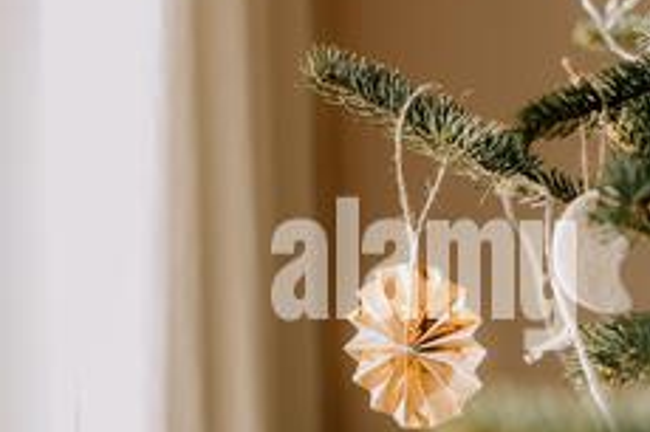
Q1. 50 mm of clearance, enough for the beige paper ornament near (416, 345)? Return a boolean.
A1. false

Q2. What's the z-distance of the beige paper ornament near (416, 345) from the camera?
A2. It's roughly 904 mm from the lens.

